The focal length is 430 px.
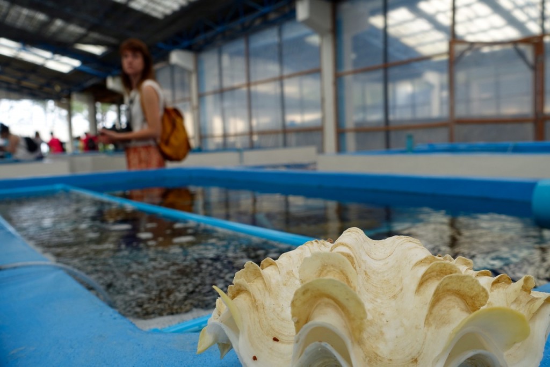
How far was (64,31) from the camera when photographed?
56.7ft

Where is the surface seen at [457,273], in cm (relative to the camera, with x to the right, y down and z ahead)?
(21, 10, 49)

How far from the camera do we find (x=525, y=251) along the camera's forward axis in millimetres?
2059

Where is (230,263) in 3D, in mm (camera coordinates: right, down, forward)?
(-200, 356, 1937)

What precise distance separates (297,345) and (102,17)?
16455 mm

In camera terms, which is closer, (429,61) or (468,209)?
(468,209)

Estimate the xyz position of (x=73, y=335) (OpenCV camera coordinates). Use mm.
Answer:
(-408, 308, 880)

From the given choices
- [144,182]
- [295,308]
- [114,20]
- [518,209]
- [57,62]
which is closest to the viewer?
[295,308]

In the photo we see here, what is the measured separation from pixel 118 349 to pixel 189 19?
1558cm

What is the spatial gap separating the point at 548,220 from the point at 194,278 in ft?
6.66

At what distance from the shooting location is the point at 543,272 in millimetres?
1706

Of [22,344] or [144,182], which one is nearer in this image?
[22,344]

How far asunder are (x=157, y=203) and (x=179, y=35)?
47.7 feet

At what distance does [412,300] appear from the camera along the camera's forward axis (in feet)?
1.73

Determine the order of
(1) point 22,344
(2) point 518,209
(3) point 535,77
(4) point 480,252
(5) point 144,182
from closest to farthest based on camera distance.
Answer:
(1) point 22,344, (4) point 480,252, (2) point 518,209, (5) point 144,182, (3) point 535,77

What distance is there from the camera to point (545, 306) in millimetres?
528

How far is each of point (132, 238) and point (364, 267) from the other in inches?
88.0

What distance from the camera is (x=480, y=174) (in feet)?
17.1

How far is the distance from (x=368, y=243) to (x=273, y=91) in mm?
14816

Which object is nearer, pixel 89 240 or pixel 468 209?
pixel 89 240

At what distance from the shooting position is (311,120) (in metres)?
14.0

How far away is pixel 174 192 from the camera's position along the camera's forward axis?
576 cm

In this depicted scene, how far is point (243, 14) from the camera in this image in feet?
47.4
